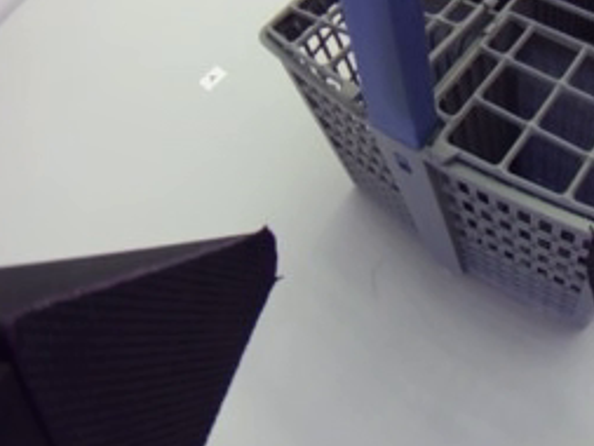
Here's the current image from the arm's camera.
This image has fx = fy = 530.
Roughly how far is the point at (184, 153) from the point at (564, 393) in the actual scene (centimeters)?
about 26.2cm

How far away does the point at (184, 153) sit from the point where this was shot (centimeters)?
about 34.4cm

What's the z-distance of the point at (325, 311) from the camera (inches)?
about 10.5in

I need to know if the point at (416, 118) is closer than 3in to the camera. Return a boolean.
false

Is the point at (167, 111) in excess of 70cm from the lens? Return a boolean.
false

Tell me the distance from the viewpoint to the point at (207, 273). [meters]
about 0.087m

